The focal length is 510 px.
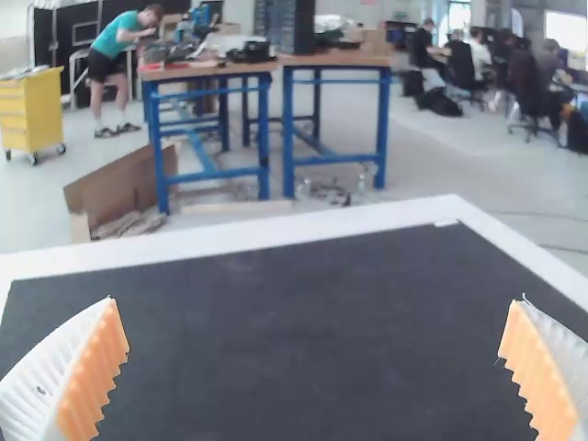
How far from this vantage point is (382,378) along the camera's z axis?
0.641 meters

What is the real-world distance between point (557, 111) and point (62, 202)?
191.26 inches

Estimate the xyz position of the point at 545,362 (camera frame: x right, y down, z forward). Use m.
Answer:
(0.052, 0.030, 0.101)

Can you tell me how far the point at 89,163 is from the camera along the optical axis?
160.00 inches

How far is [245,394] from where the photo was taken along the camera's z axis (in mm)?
606

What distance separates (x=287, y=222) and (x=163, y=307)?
0.396 m

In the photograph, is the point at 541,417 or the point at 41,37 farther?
the point at 41,37

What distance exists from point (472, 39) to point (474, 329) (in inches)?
239.72

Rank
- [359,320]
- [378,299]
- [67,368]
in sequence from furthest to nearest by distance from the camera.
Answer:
[378,299]
[359,320]
[67,368]

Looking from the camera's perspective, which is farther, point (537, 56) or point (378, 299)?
point (537, 56)

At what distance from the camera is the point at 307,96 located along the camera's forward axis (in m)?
5.315

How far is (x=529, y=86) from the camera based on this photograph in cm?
501.2

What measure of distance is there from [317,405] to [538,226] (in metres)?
2.799

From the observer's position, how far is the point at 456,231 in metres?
1.091

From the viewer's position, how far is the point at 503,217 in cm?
308.8

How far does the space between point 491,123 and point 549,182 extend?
2.192 meters

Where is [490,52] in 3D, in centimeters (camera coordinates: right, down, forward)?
(219.0, -224.0, 572.9)

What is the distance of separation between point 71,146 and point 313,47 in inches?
116.16

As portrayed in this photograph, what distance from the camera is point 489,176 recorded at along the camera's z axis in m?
3.850

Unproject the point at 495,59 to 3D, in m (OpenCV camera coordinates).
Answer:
(2.234, -2.134, 5.668)

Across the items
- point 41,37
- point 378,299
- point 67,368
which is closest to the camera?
point 67,368

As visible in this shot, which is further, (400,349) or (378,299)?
(378,299)

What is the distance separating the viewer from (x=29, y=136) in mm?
3981
